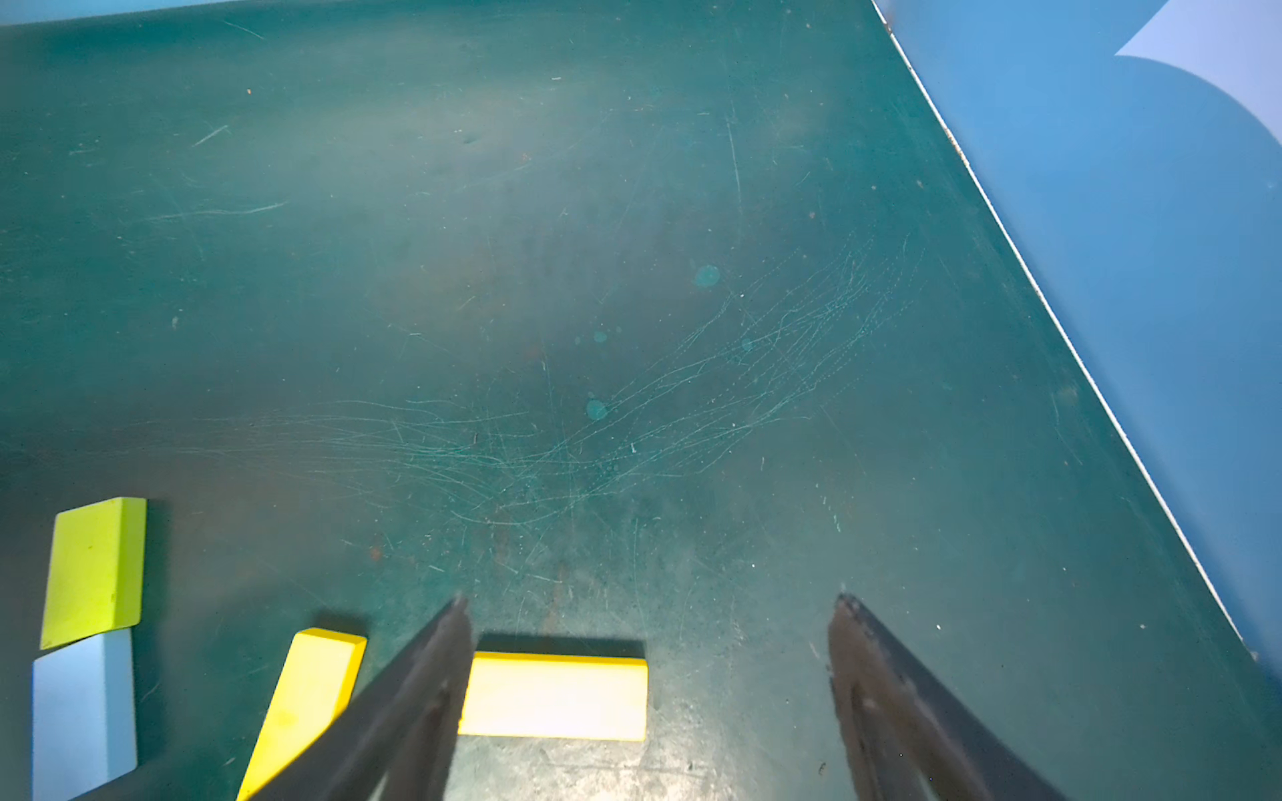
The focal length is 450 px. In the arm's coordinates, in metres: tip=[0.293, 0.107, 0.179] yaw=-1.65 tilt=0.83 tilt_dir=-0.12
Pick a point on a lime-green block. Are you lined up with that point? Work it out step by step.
Lime-green block: pixel (113, 571)
Where the gripper would land if lowered vertically: (626, 596)
Gap right in the picture ≈ -0.261 m
Gap up in the picture ≈ 0.009 m
Picture right, in the arm's axes = (cos(yaw), sin(yaw)) = (cos(-1.65), sin(-1.65)) = (-0.079, -0.997)
Picture up, in the arm's axes = (-sin(yaw), cos(yaw)) = (0.997, -0.079)
Move = gap right · picture right + gap up · picture up = -0.261 · (-0.079, -0.997) + 0.009 · (0.997, -0.079) = (0.030, 0.260) m
Target = tip + move = (0.293, 0.107) + (0.030, 0.260) = (0.323, 0.367) m
Length of the move = √(0.030² + 0.260²) = 0.262 m
Lined up (within 0.02 m)? 0.262 ≥ 0.02, so no
